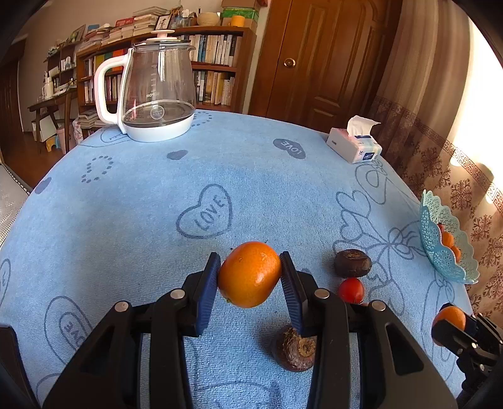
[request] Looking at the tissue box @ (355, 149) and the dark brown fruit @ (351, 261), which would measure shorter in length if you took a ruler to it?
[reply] the dark brown fruit
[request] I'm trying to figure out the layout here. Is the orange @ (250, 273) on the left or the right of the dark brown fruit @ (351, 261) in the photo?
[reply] left
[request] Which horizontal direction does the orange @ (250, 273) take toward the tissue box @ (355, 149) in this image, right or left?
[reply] right
